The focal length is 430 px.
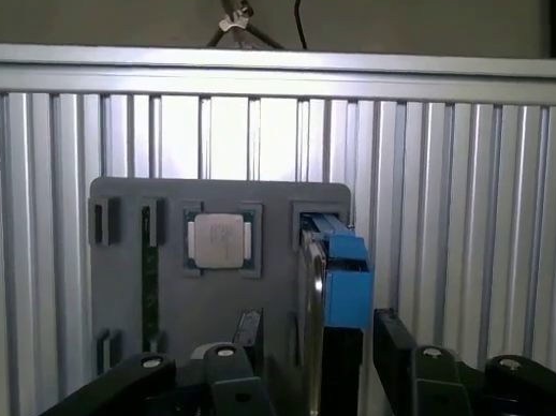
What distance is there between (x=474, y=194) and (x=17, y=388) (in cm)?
41.6

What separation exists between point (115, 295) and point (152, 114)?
0.490 feet

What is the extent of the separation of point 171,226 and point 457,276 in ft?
0.785

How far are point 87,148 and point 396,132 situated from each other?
0.249 metres

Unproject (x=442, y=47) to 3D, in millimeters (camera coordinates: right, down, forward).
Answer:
(432, -421, 1090)

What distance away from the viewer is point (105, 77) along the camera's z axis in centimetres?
33.5

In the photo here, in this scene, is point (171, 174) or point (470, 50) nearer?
point (171, 174)

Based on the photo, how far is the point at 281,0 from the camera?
107.5cm

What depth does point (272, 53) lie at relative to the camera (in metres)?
0.333

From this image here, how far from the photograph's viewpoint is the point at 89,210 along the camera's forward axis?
12.46 inches

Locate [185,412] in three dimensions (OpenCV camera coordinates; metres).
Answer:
(-0.023, 0.050, 0.105)

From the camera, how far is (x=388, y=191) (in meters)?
0.344

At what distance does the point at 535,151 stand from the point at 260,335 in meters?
0.311

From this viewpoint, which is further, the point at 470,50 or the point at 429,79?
the point at 470,50

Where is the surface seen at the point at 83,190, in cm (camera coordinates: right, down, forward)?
(-15.7, -1.4, 34.5)

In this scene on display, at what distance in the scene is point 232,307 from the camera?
0.346 meters

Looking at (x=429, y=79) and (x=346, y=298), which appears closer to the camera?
(x=346, y=298)

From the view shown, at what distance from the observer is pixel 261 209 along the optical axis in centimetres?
32.9

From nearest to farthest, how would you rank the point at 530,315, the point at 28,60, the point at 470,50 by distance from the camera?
the point at 28,60 < the point at 530,315 < the point at 470,50

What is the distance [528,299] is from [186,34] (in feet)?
3.380

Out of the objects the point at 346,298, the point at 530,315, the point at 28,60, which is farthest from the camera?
the point at 530,315

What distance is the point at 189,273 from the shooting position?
0.334 meters

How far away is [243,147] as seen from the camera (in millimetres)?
341
